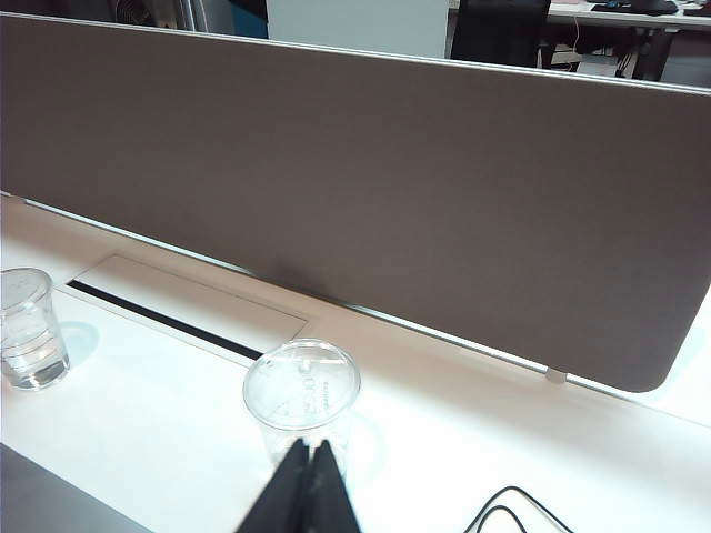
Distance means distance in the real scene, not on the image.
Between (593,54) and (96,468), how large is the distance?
3505 mm

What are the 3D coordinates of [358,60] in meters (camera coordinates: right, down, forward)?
(-0.004, -0.199, 0.492)

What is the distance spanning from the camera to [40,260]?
0.830 metres

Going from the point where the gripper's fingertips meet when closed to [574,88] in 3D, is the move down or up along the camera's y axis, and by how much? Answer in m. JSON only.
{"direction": "up", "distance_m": 0.182}

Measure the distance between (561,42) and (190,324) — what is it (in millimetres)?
3297

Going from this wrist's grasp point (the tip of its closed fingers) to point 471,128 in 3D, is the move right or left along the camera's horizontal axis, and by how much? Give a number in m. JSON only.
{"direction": "right", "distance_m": 0.112}

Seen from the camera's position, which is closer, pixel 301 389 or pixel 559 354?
pixel 301 389

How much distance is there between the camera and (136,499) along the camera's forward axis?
0.485 metres

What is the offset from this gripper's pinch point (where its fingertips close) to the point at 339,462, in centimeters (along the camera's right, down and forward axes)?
(-1.1, 13.9, 35.4)

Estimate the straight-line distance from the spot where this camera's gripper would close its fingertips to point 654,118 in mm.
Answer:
419

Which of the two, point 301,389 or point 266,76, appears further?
point 266,76

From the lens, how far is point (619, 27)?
3.028 meters

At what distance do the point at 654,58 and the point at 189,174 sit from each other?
3.135 m

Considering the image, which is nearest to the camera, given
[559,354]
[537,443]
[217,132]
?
[537,443]

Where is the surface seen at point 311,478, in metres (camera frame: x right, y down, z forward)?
(-0.009, 0.040, 0.095)

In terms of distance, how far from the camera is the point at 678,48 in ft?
10.121

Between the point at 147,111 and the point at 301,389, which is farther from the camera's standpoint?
the point at 147,111

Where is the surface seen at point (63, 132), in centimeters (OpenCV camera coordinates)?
(-46.0, -20.4, 78.4)

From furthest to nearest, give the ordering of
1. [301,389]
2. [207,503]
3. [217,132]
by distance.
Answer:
[217,132] > [207,503] > [301,389]

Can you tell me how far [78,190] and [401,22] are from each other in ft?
3.979

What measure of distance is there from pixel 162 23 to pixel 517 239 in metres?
0.988

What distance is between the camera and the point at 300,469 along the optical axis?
0.288 feet

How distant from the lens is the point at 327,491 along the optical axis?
0.272ft

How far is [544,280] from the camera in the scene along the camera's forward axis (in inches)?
21.00

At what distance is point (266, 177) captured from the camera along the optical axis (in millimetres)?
637

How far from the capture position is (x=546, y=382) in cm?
60.4

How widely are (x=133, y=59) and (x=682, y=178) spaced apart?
0.614 meters
